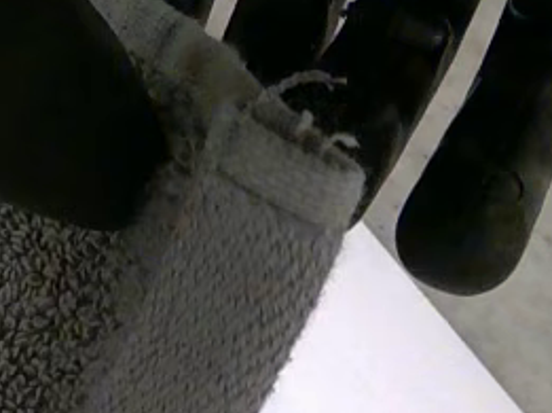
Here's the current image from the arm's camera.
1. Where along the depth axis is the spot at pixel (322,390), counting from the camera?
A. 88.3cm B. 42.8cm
B.
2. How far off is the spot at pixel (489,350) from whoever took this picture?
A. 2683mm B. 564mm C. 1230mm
B.
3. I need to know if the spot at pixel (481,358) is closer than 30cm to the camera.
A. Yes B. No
B.
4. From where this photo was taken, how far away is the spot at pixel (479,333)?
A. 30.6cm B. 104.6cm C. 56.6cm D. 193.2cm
C.
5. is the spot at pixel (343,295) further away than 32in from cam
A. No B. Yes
A.
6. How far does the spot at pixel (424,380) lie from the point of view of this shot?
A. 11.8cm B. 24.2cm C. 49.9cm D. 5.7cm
C.
